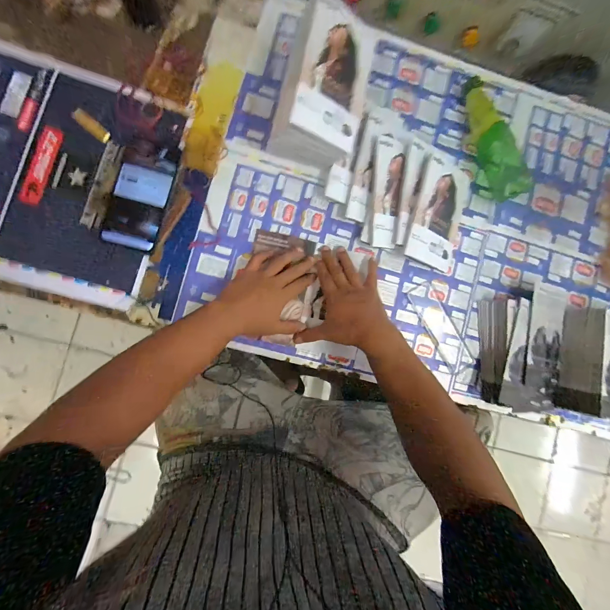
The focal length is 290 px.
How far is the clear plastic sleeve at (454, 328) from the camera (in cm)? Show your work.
Opposite edges: (425, 280), (473, 362)
Physical size ≈ 16.4 cm
Apparent size = sqrt((473 - 425)^2 + (362 - 280)^2) = 95 px
Distance = focal length * physical size / apparent size = 290 * 16.4 / 95 = 50.1 cm
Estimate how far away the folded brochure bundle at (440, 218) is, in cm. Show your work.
Opposite edges: (448, 155), (420, 263)
Physical size ≈ 18.8 cm
Apparent size = sqrt((448 - 420)^2 + (263 - 155)^2) = 112 px
Distance = focal length * physical size / apparent size = 290 * 18.8 / 112 = 48.7 cm
